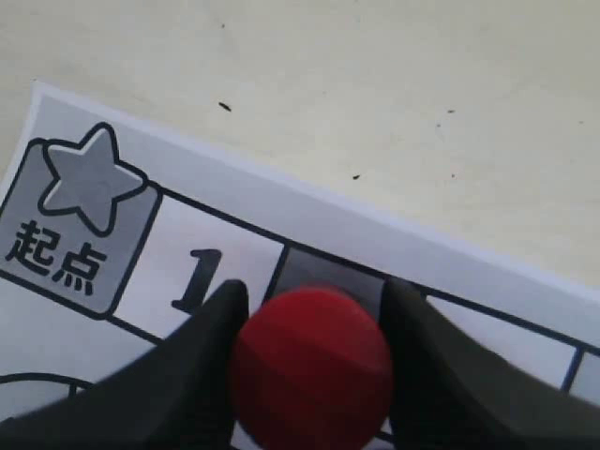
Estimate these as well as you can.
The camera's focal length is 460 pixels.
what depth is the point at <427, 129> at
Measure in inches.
It's 6.0 in away.
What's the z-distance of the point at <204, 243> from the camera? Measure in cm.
Estimated at 15.6 cm.
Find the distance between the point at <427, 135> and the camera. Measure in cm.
Maybe 15.2 cm.
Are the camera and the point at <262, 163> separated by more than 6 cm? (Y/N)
Y
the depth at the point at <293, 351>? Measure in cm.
That's 9.3 cm.
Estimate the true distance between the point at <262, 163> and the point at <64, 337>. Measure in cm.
It comes to 8.9 cm.
